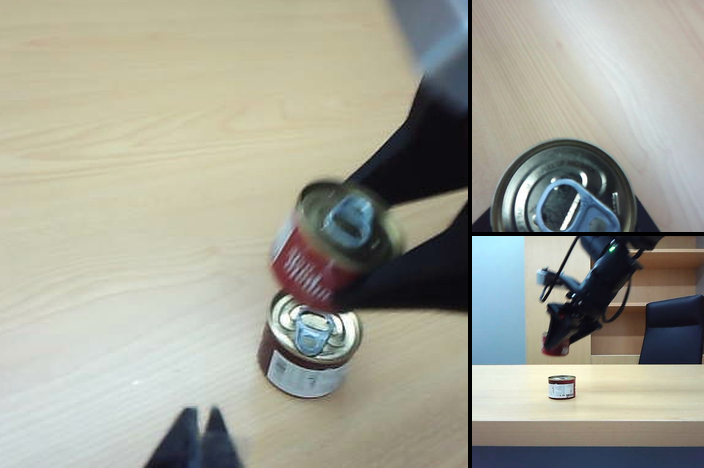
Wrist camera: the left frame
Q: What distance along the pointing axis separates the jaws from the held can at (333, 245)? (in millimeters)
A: 155mm
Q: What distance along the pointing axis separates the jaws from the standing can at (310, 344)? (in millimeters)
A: 165mm
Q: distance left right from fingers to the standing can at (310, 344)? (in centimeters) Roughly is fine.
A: right 4cm
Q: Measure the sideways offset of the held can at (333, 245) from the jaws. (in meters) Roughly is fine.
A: right 0.04m
